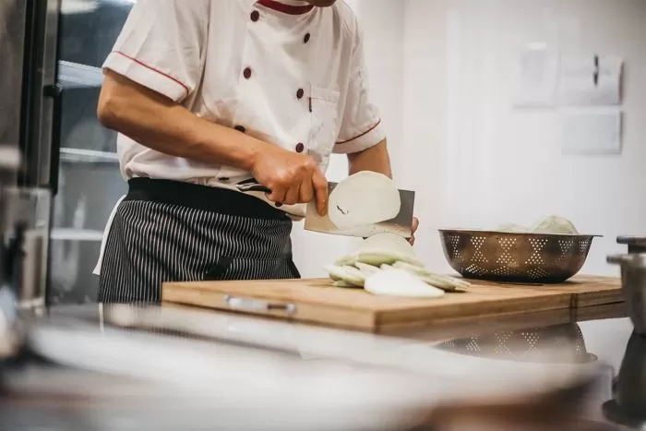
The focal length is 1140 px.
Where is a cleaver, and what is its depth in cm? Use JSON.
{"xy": [358, 231], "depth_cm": 197.1}
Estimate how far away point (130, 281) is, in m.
1.955
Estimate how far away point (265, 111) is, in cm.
200.5
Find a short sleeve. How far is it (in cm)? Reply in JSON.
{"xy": [359, 108], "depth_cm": 238.3}
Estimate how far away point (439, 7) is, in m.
3.493
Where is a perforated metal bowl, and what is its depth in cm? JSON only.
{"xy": [515, 256], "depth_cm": 195.6}
